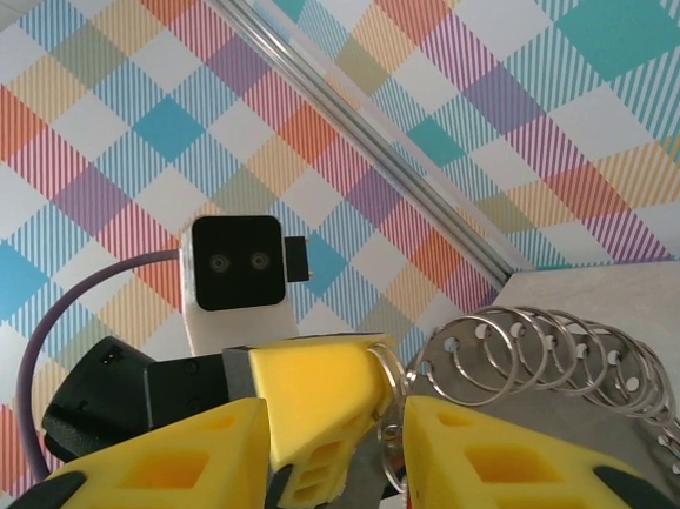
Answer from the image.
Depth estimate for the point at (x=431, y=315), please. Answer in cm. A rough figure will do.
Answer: 91 centimetres
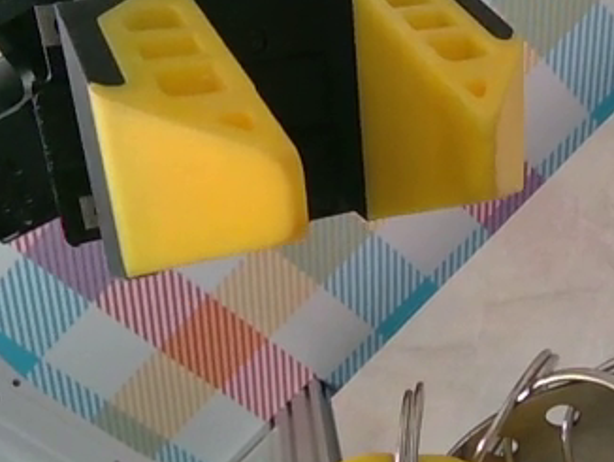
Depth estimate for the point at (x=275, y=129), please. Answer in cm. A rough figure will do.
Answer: 12 centimetres
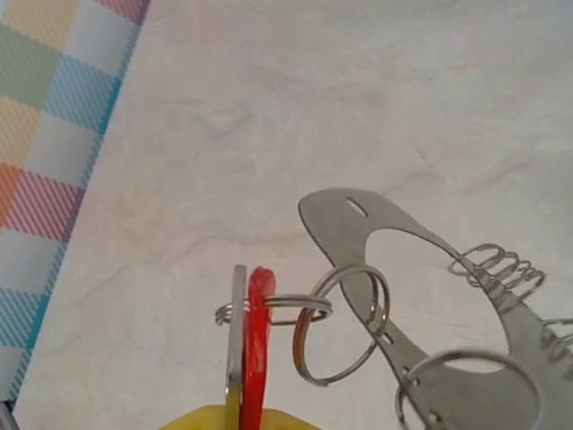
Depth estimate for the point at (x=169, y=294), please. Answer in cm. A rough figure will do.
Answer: 51 centimetres
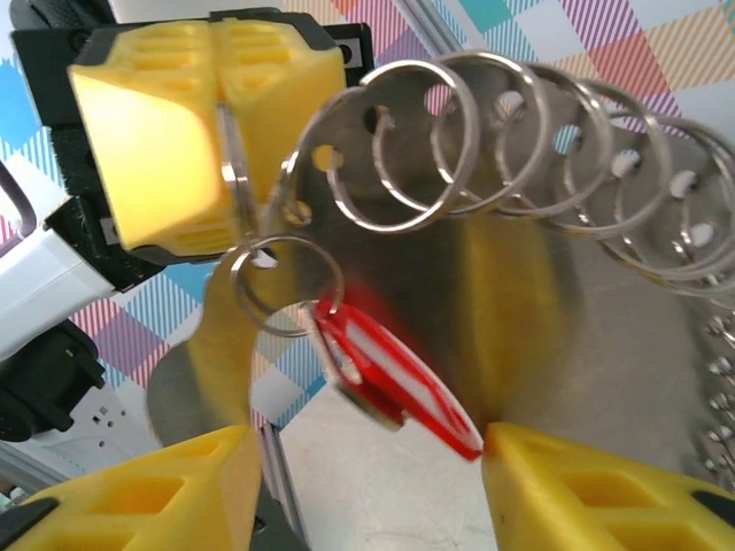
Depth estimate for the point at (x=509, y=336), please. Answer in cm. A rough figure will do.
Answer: 9 centimetres
